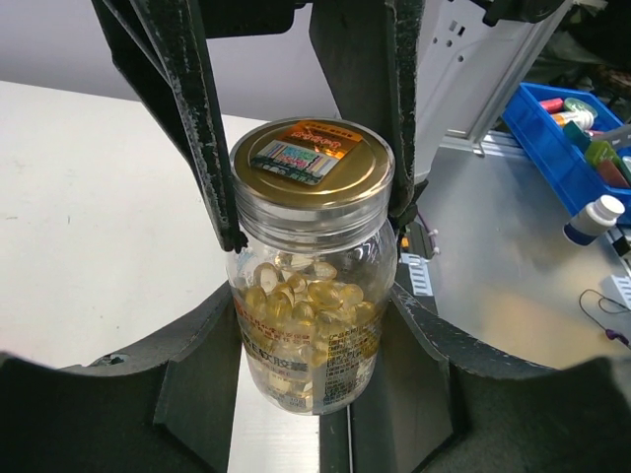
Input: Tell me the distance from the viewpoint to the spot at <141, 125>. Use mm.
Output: 649 mm
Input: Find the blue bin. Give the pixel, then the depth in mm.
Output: <567, 129>, 716 mm
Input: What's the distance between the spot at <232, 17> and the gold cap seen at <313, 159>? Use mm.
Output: 72 mm
